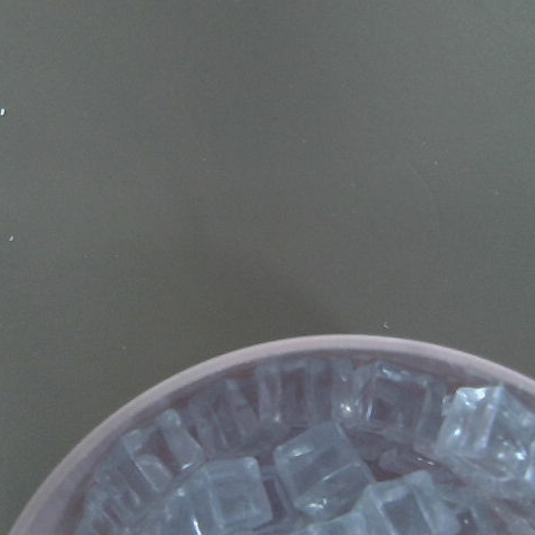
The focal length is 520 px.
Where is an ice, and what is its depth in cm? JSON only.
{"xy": [323, 473], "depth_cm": 15.9}
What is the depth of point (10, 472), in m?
0.23
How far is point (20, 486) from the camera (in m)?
0.23
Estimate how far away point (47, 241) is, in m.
0.24
